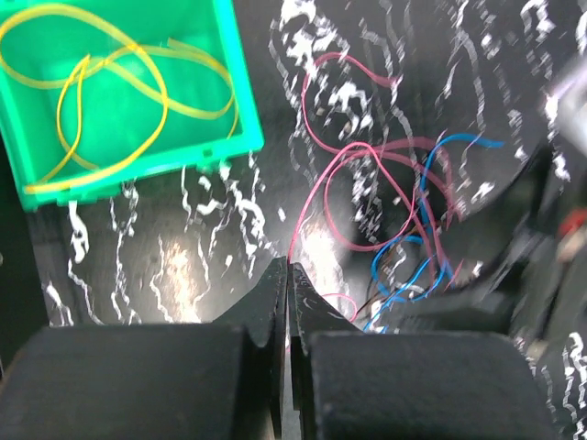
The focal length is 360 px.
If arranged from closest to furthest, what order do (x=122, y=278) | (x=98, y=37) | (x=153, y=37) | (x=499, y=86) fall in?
(x=98, y=37)
(x=153, y=37)
(x=122, y=278)
(x=499, y=86)

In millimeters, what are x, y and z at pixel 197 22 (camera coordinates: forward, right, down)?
(268, -73, -152)

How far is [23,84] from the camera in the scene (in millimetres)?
251

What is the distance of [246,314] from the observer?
86 mm

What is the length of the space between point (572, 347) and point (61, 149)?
1.604ft

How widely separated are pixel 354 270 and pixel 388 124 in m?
0.131

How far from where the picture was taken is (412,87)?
0.309 meters

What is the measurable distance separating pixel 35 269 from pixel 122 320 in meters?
0.076

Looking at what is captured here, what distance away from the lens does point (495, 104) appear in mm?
317

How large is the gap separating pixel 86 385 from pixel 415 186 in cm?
31.4

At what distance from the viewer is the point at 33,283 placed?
10.33 inches

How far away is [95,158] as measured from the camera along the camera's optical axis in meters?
0.286

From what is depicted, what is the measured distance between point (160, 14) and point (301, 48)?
11.2cm

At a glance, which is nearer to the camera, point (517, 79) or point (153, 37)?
point (153, 37)

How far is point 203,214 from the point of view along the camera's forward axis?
0.983 ft

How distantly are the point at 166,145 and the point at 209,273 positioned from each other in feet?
0.367

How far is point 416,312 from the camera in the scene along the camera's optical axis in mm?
216

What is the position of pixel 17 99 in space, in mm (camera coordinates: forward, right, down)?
(243, -190, -85)

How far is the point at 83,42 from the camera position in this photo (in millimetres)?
256

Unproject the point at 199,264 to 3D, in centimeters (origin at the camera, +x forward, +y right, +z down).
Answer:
(30.2, -8.0, 3.5)

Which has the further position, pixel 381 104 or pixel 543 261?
pixel 381 104

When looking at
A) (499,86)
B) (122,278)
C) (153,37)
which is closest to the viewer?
(153,37)
